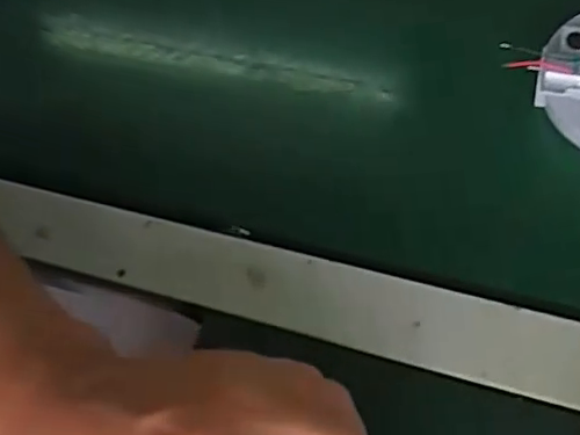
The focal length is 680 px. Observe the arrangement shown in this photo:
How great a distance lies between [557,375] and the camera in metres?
0.311

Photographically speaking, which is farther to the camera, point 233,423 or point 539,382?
point 539,382

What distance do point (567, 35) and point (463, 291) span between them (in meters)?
0.165

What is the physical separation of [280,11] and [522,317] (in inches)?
25.47

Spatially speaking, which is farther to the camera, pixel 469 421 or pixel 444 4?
pixel 444 4

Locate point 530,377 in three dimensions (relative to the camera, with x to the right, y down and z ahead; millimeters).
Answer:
(112, 74, 314)

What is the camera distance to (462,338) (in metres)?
0.330

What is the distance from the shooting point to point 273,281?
36.5 cm

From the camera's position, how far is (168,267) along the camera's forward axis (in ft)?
1.253

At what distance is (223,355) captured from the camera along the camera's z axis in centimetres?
32.2

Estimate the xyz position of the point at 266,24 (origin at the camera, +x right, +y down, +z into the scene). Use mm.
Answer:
(-30, -253, 883)

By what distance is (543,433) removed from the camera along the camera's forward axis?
317 millimetres

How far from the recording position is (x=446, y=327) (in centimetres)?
33.4

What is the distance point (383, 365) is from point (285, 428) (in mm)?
76

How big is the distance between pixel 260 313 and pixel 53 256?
0.120 meters

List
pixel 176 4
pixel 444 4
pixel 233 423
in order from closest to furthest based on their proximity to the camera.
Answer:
pixel 233 423, pixel 444 4, pixel 176 4

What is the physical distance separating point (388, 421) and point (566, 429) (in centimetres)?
8.5

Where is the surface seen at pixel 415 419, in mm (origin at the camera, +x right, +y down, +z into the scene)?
(62, 97, 340)

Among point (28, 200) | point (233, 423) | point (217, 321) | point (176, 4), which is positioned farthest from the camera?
point (176, 4)

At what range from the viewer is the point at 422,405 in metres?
0.336

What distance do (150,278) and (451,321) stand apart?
0.159m

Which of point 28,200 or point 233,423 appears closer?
point 233,423

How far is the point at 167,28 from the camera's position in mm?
949
